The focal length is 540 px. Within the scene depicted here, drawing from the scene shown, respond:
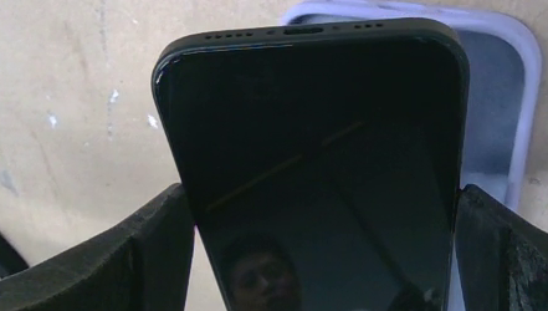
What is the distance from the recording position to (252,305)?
0.171 m

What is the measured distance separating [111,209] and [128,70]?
9.0 cm

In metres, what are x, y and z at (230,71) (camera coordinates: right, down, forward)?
(-0.009, -0.019, 0.122)

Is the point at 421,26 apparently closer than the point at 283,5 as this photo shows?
Yes

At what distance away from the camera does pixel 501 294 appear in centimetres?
10.4

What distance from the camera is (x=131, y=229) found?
0.112 meters

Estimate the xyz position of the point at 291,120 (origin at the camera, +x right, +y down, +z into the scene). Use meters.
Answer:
(0.004, -0.008, 0.127)

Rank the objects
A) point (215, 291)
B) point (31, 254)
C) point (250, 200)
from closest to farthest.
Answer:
point (250, 200) < point (215, 291) < point (31, 254)

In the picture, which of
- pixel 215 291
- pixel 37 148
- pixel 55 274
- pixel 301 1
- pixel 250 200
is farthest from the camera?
pixel 37 148

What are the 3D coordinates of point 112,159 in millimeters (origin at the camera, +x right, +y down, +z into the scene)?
(-75, 2, 264)

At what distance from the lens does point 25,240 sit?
0.363 m

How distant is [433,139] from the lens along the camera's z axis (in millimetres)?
126

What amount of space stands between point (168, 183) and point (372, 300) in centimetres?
11.9

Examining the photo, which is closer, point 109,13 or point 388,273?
point 388,273

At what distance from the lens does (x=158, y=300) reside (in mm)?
117

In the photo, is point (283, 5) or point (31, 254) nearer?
point (283, 5)

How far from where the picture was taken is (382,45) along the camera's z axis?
4.44 inches

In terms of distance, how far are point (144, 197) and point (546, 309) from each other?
0.210 meters

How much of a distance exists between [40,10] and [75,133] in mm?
60

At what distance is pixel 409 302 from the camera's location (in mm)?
163

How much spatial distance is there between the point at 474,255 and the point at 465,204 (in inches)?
0.54

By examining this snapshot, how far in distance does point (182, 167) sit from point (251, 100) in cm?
2.8

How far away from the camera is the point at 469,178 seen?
16.0 cm
